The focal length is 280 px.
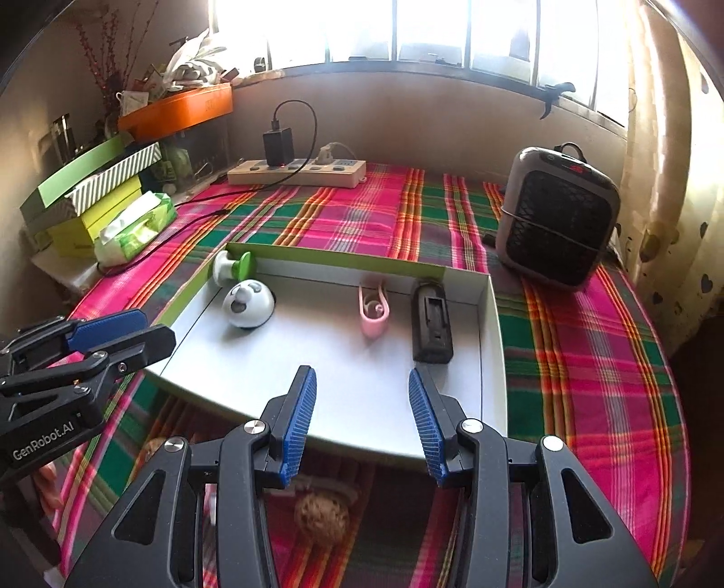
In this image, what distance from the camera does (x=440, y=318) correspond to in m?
0.19

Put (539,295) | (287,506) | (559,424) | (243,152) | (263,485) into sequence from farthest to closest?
(243,152) → (539,295) → (559,424) → (287,506) → (263,485)

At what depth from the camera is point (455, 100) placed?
393 millimetres

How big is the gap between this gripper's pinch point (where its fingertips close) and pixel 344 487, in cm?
6.3

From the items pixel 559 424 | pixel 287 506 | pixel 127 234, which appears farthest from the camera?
pixel 127 234

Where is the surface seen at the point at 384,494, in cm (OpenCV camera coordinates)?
(1.4, 10.7, 12.9)

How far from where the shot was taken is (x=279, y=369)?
0.610ft

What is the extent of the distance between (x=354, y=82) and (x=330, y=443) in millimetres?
580

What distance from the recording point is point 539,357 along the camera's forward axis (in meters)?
0.19

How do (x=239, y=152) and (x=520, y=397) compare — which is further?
(x=239, y=152)

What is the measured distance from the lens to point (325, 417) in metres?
0.16

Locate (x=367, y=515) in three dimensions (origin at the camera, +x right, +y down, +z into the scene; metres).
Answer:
(0.004, 0.116, 0.120)

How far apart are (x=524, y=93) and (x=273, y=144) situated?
0.47 meters

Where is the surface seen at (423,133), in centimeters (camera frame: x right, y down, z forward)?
(12.3, -32.8, 45.4)

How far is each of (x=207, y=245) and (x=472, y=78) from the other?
52.6 cm

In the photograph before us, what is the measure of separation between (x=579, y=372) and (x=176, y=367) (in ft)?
1.08

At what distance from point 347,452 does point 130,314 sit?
15.3 centimetres

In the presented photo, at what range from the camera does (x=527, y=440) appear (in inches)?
5.64

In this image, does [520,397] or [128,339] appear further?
[520,397]

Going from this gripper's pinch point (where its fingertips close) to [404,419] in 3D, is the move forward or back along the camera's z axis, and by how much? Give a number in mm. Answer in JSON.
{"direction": "forward", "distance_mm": 32}

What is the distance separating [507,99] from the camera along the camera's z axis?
35.8 centimetres

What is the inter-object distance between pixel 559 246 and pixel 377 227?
203 mm

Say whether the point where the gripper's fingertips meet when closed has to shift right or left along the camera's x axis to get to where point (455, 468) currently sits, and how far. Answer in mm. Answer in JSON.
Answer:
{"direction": "right", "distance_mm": 26}

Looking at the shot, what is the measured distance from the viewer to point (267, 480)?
61 mm

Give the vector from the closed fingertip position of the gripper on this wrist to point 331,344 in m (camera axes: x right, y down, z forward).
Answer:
(-0.022, -0.006, 0.071)

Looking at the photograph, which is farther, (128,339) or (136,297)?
(136,297)

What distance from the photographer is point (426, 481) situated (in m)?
0.13
